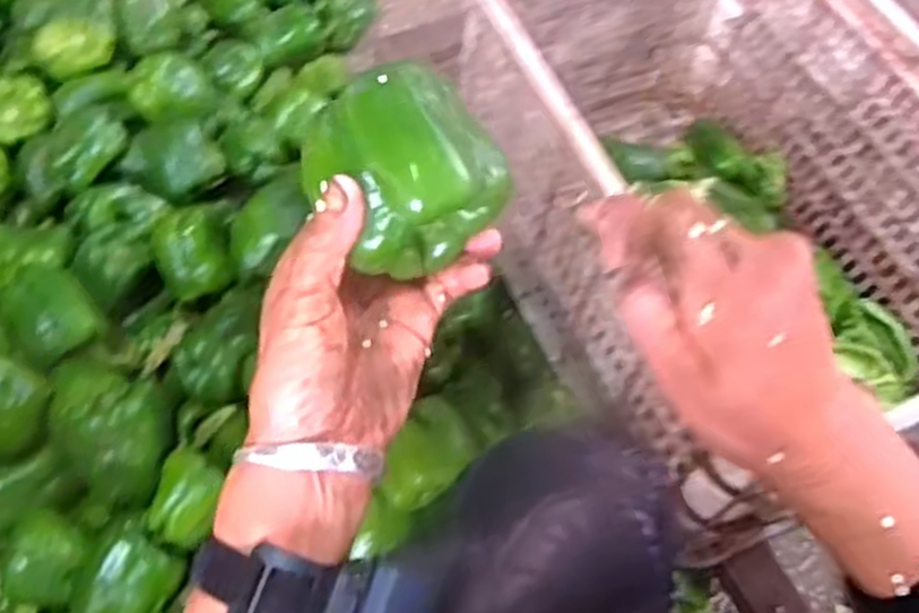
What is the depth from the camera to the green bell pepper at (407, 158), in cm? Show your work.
Opposite edges: (339, 93), (458, 255)
Real size across the view ≈ 9.2 cm
Size in the image = sqrt((458 - 339)^2 + (255 - 93)^2) = 201 px
Focal length ≈ 900 px
Distance = focal length * real size / size in the image = 900 * 9.2 / 201 = 41.2 cm
